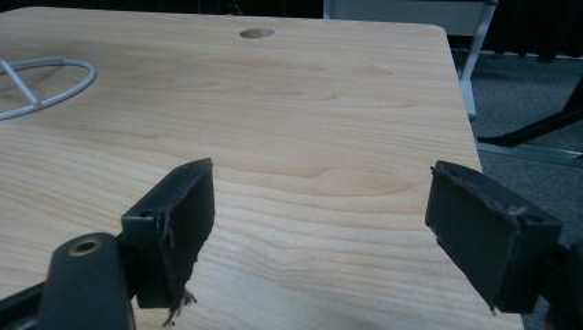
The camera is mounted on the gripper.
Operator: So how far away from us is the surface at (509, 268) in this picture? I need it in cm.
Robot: 6.5cm.
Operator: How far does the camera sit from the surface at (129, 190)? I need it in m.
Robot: 0.184m.
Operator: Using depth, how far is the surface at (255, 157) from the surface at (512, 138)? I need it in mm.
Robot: 1252mm.
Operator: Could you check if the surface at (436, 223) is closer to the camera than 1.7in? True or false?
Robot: False.
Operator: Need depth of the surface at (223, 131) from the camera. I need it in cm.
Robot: 23.1cm.
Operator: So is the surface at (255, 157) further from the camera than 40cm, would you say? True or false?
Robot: False.
